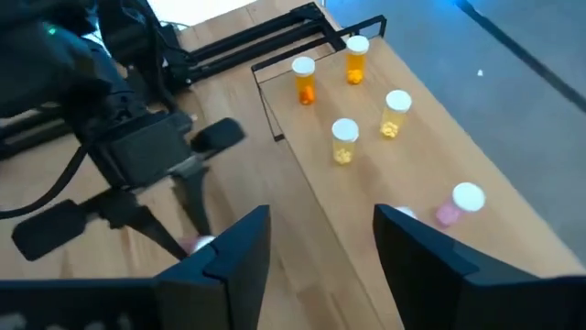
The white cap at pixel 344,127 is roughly 2.6 cm across.
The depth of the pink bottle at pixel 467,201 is 25.5 cm.
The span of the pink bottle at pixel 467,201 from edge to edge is 2.2 cm.
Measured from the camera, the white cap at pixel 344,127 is 30.1 cm away.
